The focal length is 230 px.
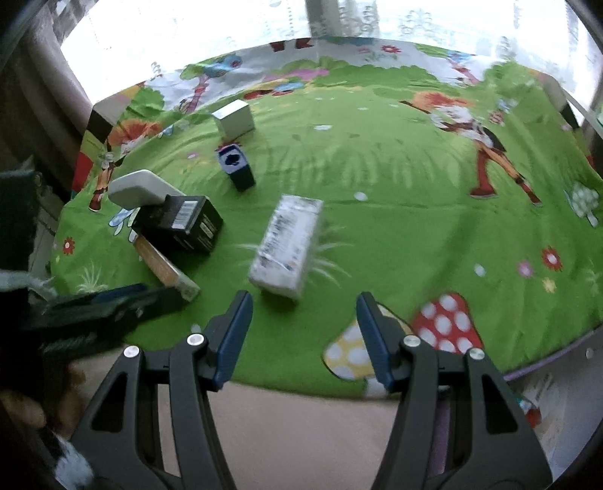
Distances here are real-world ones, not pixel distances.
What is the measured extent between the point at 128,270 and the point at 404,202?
0.932ft

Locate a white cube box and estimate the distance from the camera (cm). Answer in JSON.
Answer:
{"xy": [234, 118], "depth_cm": 26.5}

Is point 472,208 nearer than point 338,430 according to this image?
No

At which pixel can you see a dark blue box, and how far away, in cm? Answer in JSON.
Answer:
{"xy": [237, 167], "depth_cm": 20.7}

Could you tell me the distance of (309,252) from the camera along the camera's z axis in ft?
0.52

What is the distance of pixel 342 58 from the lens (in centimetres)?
39.1

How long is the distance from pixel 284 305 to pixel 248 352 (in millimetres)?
43

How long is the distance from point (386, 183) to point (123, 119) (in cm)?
50.6

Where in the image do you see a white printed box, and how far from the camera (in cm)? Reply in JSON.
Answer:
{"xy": [288, 245], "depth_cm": 15.5}

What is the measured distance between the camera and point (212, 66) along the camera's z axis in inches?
16.93

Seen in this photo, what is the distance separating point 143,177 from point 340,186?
0.575 feet

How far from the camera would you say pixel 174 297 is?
0.14 m

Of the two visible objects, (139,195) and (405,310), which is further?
(139,195)

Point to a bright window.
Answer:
(225,34)

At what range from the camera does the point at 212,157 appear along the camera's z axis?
0.894 ft

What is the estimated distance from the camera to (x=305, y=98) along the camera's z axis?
0.33 meters

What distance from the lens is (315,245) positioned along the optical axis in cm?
17.2

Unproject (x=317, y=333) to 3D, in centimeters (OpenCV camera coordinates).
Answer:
(0.8, 6.5, 14.3)

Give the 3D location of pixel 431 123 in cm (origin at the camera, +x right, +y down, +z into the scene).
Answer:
(16.8, -14.9, 25.0)

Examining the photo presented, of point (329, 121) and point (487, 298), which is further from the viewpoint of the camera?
point (329, 121)

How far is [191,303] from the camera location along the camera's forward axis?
16.8cm
